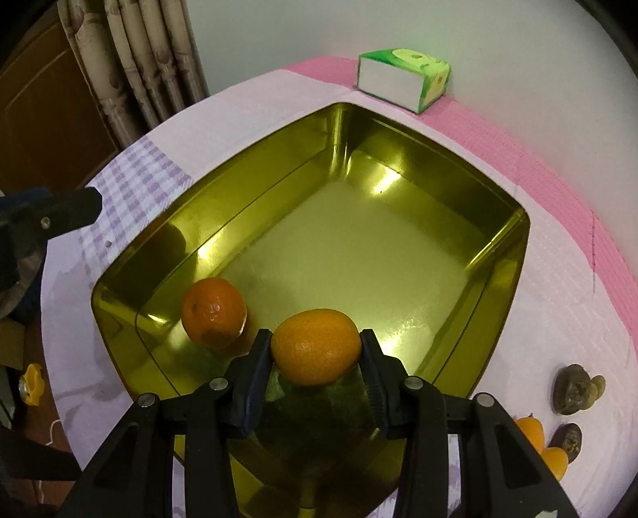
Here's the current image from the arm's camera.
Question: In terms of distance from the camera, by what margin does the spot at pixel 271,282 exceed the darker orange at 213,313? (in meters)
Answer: 0.040 metres, approximately.

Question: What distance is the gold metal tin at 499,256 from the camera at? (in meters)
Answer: Roughly 0.150 metres from the viewpoint.

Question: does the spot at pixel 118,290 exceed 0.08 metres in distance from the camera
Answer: yes

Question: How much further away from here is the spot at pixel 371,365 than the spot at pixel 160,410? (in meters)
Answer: Around 0.028 metres deeper.

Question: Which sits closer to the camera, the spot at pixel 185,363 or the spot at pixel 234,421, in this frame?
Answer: The spot at pixel 234,421, I think.

